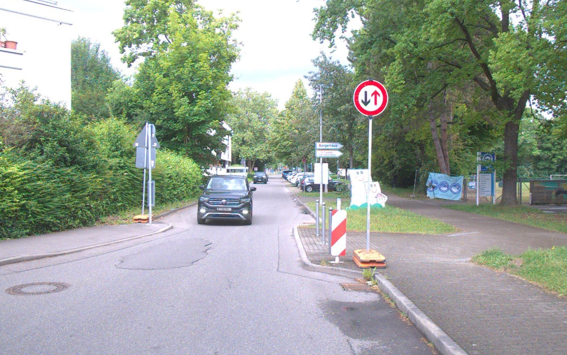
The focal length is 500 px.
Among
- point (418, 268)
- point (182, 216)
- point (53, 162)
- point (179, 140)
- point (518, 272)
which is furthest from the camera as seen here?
point (179, 140)

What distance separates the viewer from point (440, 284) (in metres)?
6.64

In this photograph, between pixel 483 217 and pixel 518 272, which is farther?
pixel 483 217

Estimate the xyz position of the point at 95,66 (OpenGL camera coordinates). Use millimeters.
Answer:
(-13422, 7516, -35756)

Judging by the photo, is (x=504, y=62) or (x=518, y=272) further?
(x=504, y=62)

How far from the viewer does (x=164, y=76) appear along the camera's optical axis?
103ft

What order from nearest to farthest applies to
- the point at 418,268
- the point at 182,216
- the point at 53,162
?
the point at 418,268 → the point at 53,162 → the point at 182,216

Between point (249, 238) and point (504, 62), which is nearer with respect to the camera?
point (249, 238)

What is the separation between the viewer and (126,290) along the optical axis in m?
6.82

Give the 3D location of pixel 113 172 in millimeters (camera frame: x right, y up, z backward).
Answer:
(-5372, 151, -15836)

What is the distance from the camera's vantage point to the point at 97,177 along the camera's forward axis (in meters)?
14.4

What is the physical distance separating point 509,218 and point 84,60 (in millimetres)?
28631

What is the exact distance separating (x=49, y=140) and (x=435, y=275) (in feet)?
32.6

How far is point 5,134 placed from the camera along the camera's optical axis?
12350 mm

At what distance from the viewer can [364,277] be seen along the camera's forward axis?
24.9 ft

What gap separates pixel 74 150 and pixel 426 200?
82.8 feet

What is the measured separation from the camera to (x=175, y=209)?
20896 mm

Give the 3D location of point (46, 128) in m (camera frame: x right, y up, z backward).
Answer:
(-5.97, 1.17, -12.64)

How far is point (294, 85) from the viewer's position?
215 feet

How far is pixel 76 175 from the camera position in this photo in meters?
13.2

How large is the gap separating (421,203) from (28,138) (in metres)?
23.4

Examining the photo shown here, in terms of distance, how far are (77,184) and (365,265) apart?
874cm

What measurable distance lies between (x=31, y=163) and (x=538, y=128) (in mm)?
29579
